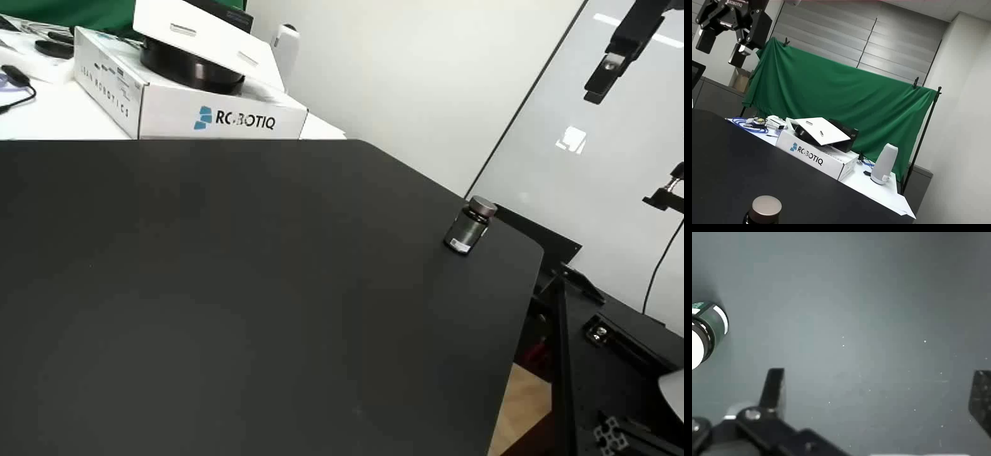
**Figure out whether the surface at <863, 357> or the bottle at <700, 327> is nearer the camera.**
bottle at <700, 327>

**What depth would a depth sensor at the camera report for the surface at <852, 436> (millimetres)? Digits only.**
564

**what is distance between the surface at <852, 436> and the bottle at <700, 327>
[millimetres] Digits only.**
304

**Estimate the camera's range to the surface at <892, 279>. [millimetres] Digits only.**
489

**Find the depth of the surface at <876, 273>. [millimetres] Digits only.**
484

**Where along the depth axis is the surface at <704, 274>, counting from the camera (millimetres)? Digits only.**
460

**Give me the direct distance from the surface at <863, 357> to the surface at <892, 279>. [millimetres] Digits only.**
122

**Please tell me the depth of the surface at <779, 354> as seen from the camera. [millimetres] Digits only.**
507

